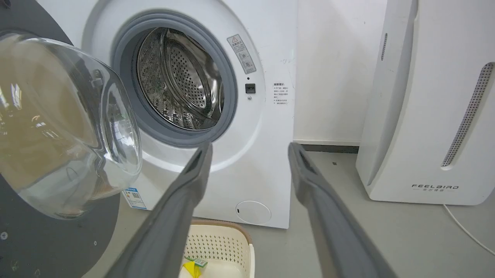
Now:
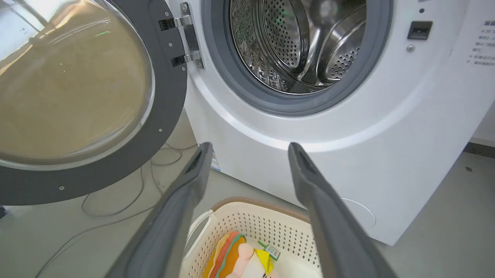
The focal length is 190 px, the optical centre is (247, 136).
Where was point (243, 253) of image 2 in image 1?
hidden
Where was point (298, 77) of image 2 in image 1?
[208, 115]
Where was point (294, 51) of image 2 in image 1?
[200, 96]
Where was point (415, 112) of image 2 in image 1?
[262, 133]
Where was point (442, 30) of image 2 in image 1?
[259, 88]
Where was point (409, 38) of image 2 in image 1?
[246, 92]
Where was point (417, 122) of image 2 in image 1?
[265, 139]
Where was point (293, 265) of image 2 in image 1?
[218, 268]
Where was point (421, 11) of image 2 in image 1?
[248, 78]
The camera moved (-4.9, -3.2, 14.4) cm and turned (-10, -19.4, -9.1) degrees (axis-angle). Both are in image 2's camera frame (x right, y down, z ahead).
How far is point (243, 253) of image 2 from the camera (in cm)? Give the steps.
Same point in image 1: hidden, so can't triangulate
Depth by eye ≈ 40.8 cm
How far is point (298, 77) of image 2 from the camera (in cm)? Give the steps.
Same point in image 1: (208, 115)
Lens distortion: small
With the camera's turn undone = (208, 115) rotated by (10, 19.4, 9.1) degrees = (279, 80)
Parallax in x = 279 − 298 = -19 px
Pixels from centre = 279 − 247 = 32 px
Depth = (focal length × move right − pixels from centre × move ahead) / parallax = (190 × (-4.9) − 32 × 14.4) / (-19) = (-931 − 460.8) / (-19) = -1391.8 / (-19) = 73.3 cm
